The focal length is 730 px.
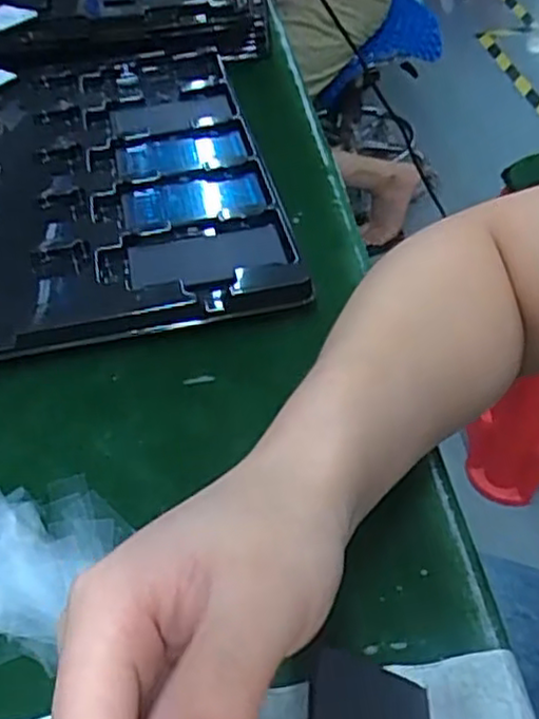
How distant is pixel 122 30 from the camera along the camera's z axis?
0.597 meters

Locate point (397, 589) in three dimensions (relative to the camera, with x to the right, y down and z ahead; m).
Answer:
(0.051, 0.092, 0.284)

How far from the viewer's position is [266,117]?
0.600 m

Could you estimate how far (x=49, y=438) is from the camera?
349 millimetres

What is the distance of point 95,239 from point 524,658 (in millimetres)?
389

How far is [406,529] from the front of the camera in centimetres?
30.4

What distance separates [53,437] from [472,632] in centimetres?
20.9

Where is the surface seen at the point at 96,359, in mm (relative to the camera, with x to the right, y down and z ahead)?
(-90, 0, 379)

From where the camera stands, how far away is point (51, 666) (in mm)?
269

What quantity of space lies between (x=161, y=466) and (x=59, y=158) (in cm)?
26.5

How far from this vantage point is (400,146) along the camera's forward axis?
5.724 feet

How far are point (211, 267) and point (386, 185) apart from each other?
1151mm

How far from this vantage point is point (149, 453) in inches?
13.53

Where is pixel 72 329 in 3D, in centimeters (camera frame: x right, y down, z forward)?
(-10.2, -1.5, 37.8)

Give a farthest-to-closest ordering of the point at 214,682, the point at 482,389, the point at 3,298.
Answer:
1. the point at 3,298
2. the point at 482,389
3. the point at 214,682

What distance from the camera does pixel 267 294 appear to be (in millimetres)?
389

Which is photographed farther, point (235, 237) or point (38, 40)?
point (38, 40)

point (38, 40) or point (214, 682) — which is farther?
point (38, 40)

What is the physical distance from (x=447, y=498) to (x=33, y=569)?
17.8cm

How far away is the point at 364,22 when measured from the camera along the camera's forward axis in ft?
4.428

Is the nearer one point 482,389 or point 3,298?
point 482,389

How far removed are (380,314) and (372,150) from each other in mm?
1516

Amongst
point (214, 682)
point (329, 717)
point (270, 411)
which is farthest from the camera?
point (270, 411)
